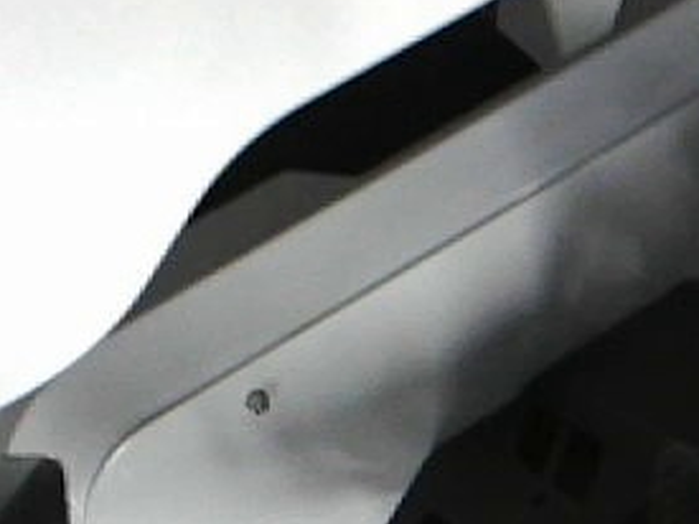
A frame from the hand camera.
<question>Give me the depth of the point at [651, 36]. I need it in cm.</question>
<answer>47.4</answer>
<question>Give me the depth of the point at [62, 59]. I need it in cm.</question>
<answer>20.1</answer>
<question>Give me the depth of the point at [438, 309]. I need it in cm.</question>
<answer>47.8</answer>
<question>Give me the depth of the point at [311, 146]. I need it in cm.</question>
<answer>48.5</answer>
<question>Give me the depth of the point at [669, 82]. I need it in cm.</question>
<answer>48.1</answer>
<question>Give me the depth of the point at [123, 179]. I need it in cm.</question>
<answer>21.5</answer>
